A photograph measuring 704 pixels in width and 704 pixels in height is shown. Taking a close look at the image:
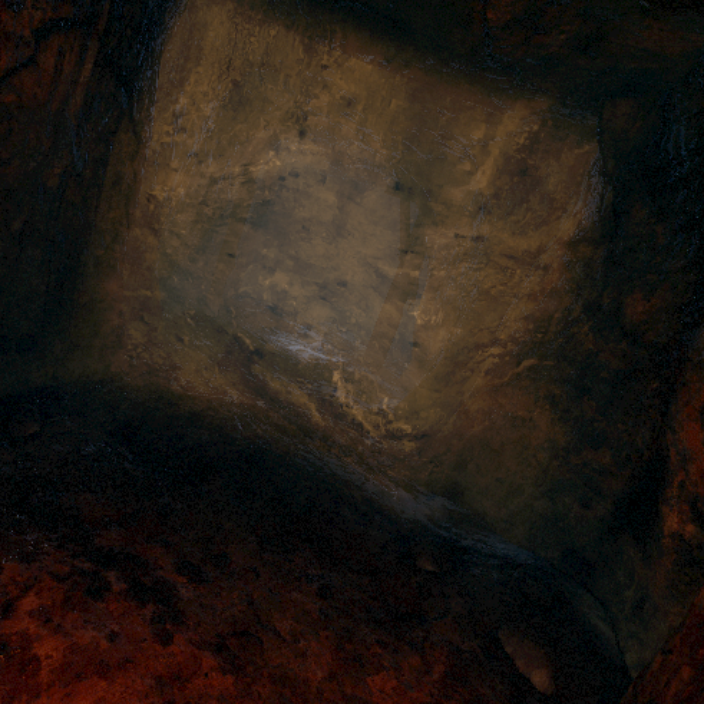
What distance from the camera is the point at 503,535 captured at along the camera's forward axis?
16.4ft

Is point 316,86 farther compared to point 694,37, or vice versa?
point 316,86

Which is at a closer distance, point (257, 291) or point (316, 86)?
point (316, 86)

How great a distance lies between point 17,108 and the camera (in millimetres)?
3170

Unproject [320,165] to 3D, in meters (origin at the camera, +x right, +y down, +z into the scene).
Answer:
(-0.94, -5.32, 12.95)

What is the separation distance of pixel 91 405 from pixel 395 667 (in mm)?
3623

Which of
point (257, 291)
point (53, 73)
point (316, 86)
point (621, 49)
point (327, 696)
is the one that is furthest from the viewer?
point (257, 291)

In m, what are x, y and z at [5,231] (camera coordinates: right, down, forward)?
(-2.90, -1.01, 3.61)

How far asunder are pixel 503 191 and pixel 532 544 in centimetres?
502

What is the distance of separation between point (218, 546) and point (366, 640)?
120 centimetres

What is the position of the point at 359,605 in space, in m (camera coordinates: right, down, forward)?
(0.04, 1.80, 3.30)

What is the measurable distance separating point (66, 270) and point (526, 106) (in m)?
5.29

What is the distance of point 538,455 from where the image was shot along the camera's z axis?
16.4ft

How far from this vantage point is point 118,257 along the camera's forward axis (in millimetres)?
5127

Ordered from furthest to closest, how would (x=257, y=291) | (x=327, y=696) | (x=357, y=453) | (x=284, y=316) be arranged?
(x=257, y=291), (x=284, y=316), (x=357, y=453), (x=327, y=696)

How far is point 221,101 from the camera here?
7.57 m

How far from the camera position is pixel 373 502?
185 inches

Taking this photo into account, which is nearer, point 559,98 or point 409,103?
point 559,98

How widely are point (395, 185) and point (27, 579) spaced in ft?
38.6

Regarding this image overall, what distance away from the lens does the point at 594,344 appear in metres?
4.61

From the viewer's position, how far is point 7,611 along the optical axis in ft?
6.97

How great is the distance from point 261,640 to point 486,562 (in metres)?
2.42

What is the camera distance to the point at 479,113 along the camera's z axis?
6067 mm
